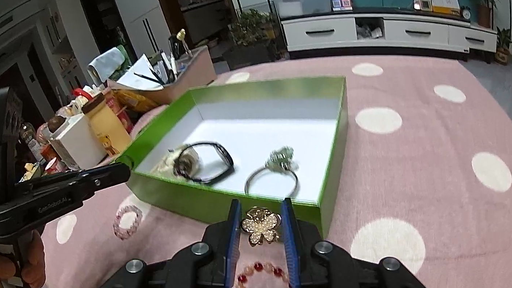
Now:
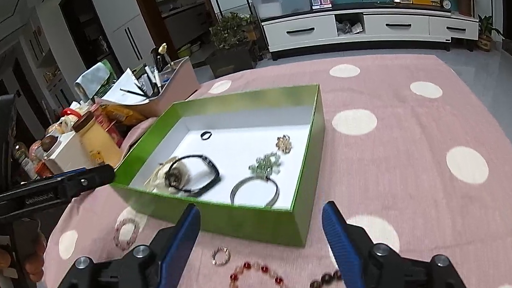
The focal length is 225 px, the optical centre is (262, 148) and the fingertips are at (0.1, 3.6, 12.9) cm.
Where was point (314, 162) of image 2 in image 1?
[339, 157]
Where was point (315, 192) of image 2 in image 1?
[337, 189]
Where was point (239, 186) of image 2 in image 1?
[253, 178]
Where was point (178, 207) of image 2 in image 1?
[186, 194]
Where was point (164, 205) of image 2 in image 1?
[171, 193]
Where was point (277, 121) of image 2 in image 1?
[298, 113]
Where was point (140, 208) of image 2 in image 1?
[144, 195]
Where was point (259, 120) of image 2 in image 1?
[279, 112]
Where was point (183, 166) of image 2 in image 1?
[195, 153]
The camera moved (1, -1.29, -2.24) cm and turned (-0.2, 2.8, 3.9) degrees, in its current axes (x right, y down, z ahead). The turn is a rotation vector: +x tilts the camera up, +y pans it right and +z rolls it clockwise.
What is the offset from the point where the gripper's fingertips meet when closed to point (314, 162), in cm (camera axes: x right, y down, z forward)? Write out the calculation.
Same point in image 1: (339, 157)
Lens distortion: too large to triangulate
Depth ≈ 24.1 cm
Right of the camera = (x - centre x) · depth / focal length = (314 - 262) · 24.1 / 225 = 5.6 cm
Down from the camera = (y - centre y) · depth / focal length = (162 - 148) · 24.1 / 225 = 1.5 cm
Offset = (right, down, depth) - fingertips = (5.6, 1.5, 24.1) - (0.1, 3.6, 12.9) = (5.5, -2.1, 11.2) cm
Between the fingers? no
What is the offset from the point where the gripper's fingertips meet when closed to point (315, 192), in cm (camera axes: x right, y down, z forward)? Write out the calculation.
Same point in image 1: (337, 189)
Lens distortion: too large to triangulate
Depth ≈ 24.5 cm
Right of the camera ≈ 5.9 cm
Down from the camera ≈ 5.0 cm
Offset = (right, down, depth) - fingertips = (5.9, 5.0, 24.5) - (0.1, 3.6, 12.9) = (5.8, 1.4, 11.6) cm
Between the fingers? no
